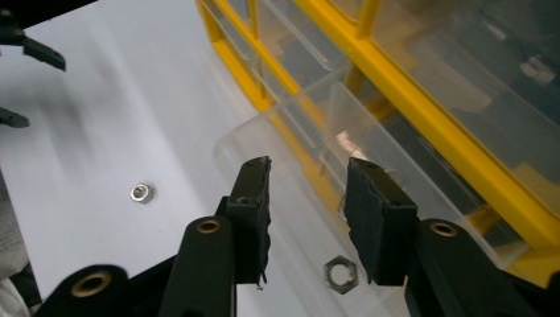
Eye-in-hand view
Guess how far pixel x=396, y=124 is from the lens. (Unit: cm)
24.1 centimetres.
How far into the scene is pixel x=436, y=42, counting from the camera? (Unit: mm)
113 millimetres.
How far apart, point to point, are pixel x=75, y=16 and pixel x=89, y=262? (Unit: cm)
40.1 centimetres.
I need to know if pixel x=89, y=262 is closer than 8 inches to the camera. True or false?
False.
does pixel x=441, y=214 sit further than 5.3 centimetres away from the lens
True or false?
True.
